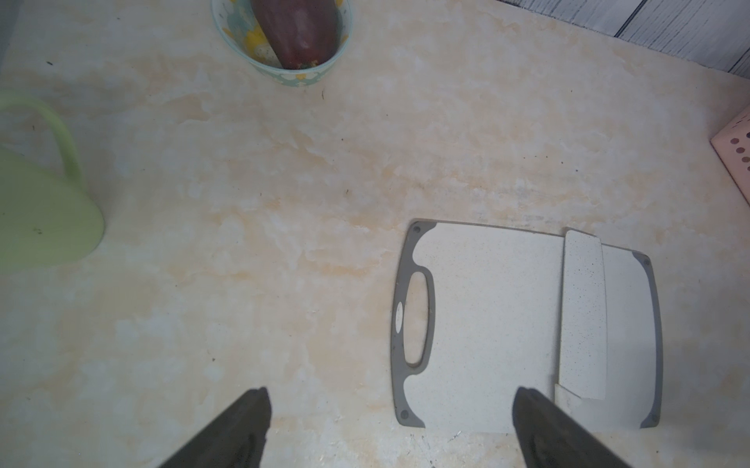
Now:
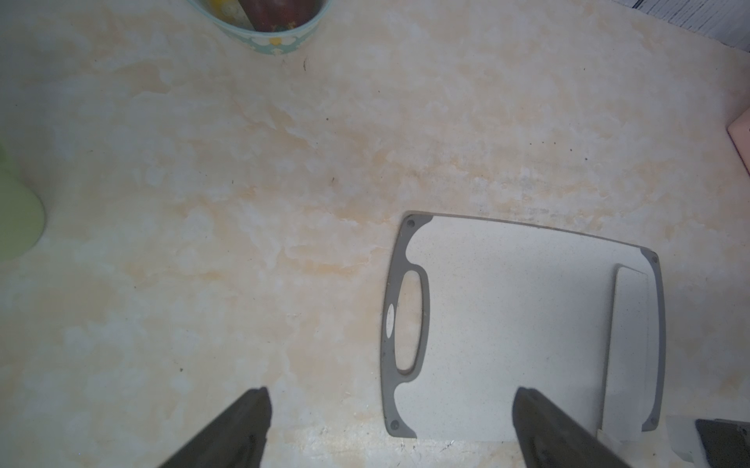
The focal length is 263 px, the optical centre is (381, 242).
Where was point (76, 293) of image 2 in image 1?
[128, 290]
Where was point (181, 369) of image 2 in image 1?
[213, 358]
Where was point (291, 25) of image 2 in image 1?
[313, 63]
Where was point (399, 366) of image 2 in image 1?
[407, 360]
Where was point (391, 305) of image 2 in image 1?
[400, 303]
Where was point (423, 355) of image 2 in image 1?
[430, 350]
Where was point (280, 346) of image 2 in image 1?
[300, 340]
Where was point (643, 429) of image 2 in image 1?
[643, 426]
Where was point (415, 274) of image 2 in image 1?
[421, 275]
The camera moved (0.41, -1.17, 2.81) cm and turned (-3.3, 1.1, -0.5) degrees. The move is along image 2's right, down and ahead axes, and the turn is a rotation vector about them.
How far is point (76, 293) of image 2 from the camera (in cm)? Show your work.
Match in image 1: (128, 290)
Lens distortion: small
Corrected for the turn = (128, 290) rotated by (3.3, -1.1, 0.5) degrees = (120, 273)
Parallax in x = 120 − 76 = 44 px
Pixels from centre = 120 − 381 = -261 px
Depth = (focal length × move right − pixels from centre × move ahead) / parallax = (263 × 0.41 − (-261) × 2.81) / 44 = (107.83 − (-733.41)) / 44 = 841.24 / 44 = 19.1 cm
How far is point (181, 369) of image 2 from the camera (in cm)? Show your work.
Match in image 1: (213, 358)
Lens distortion: small, but non-square pixels can throw off triangulation
Depth by eye ≈ 20.7 cm
